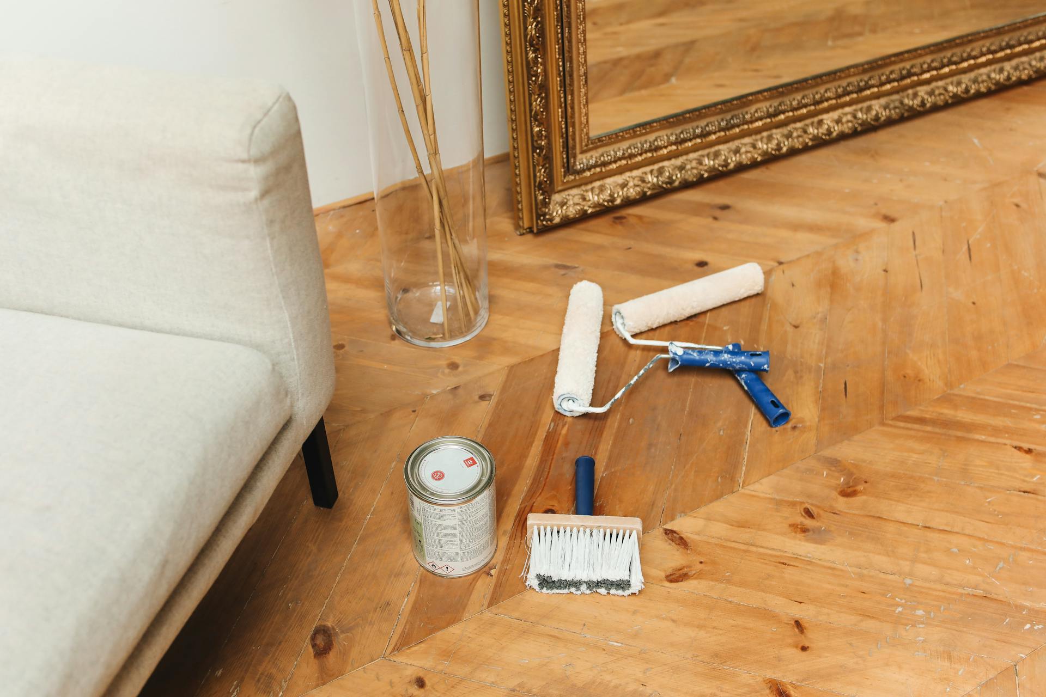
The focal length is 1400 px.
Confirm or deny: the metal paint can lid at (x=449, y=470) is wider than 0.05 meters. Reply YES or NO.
YES.
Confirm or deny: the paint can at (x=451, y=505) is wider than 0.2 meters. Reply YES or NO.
NO.
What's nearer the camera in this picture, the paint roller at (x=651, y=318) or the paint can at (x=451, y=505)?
paint can
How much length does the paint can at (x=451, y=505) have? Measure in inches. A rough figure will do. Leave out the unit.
6
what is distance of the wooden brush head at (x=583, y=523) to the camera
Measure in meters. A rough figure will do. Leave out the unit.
1.56
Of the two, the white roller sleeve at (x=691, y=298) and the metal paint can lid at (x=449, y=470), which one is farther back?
white roller sleeve
